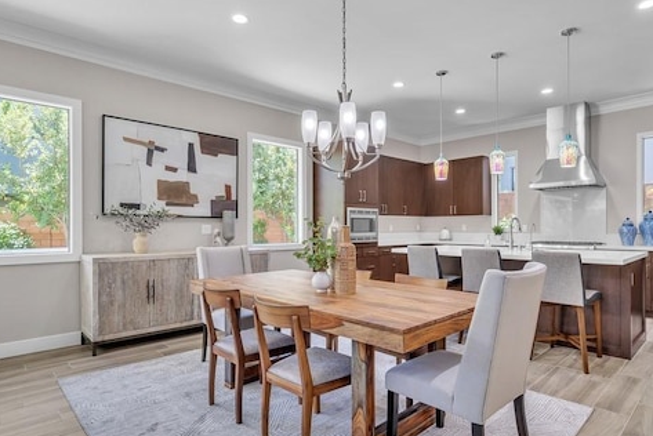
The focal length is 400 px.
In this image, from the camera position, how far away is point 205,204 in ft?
15.5

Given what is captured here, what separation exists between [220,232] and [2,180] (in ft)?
6.55

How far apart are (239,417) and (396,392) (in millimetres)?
984

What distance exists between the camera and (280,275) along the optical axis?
10.5 feet

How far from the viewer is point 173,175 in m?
4.46

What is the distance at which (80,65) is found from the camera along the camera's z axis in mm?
3949

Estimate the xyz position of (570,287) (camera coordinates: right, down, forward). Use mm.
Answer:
(1907, 544, 3037)

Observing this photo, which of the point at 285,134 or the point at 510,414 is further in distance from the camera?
the point at 285,134

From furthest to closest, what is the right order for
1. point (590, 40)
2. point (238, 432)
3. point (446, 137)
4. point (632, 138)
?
point (446, 137)
point (632, 138)
point (590, 40)
point (238, 432)

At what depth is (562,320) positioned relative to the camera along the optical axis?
3.59 meters

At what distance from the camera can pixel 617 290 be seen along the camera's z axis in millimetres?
3268

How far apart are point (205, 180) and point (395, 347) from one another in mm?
3663

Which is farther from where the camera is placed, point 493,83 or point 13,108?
point 493,83

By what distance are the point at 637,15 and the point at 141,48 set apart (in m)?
4.29

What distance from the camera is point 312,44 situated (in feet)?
12.5

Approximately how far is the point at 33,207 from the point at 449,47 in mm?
4073

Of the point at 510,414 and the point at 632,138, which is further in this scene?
the point at 632,138

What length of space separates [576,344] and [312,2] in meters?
3.51

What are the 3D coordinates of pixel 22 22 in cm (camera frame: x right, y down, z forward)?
(-248, -160, 352)

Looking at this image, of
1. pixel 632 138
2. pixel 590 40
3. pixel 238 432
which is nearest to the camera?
pixel 238 432

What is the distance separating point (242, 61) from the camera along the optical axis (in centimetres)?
420

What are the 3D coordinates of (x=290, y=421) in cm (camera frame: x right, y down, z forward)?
(-20, 118, 232)

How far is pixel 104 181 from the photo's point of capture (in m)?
4.03
